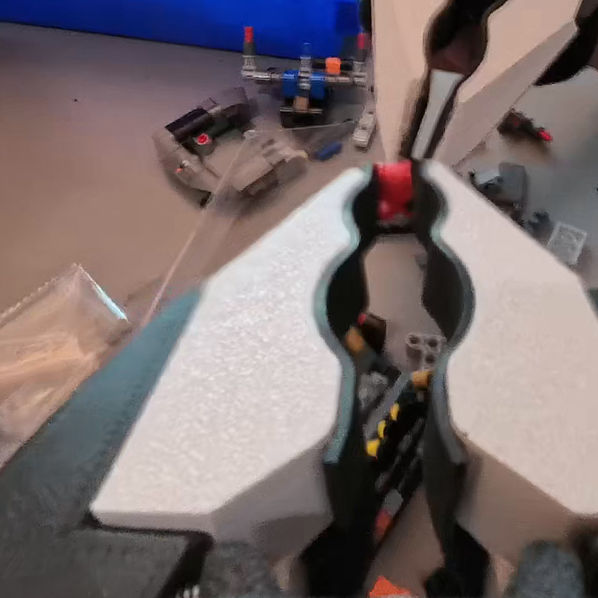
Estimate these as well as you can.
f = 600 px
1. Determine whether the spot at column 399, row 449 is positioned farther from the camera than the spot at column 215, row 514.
Yes.
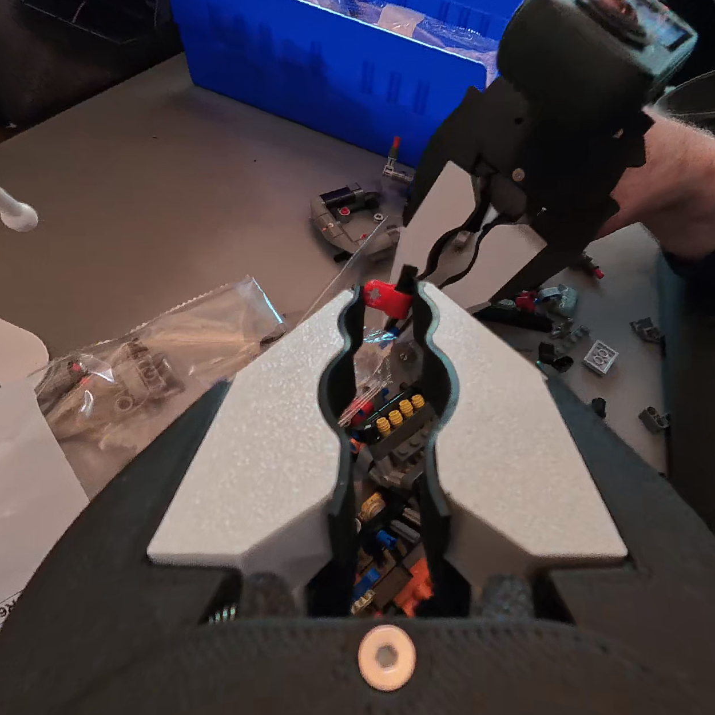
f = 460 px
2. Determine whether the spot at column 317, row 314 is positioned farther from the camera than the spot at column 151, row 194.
No.
